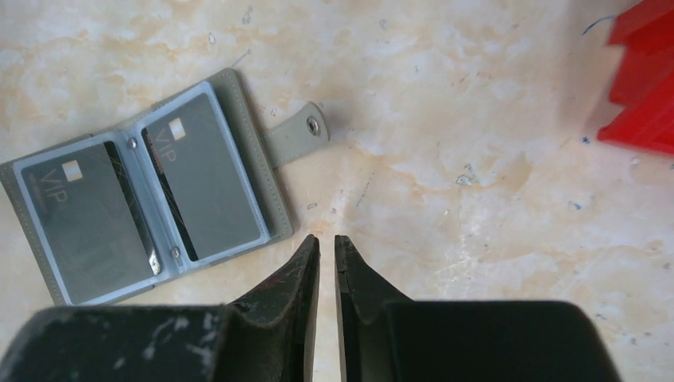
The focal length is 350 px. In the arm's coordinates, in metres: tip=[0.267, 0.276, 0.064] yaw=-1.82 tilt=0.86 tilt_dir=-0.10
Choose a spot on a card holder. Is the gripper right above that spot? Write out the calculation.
Card holder: at (146, 200)
Going straight down, the gripper lands at: (344, 227)
Offset right in the picture ≈ -0.115 m
Offset up in the picture ≈ 0.014 m
Picture right, in the arm's axes = (cos(yaw), sin(yaw)) = (cos(-1.82), sin(-1.82)) = (-0.247, -0.969)
Picture up, in the arm's axes = (-sin(yaw), cos(yaw)) = (0.969, -0.247)
Move = offset right * picture right + offset up * picture up = -0.115 * (-0.247, -0.969) + 0.014 * (0.969, -0.247) = (0.042, 0.108) m
Goal = tip + move = (0.267, 0.276) + (0.042, 0.108) = (0.309, 0.384) m
Length of the move = sqrt(0.042^2 + 0.108^2) = 0.116 m
Lined up (within 0.02 m)? 0.116 >= 0.02, so no
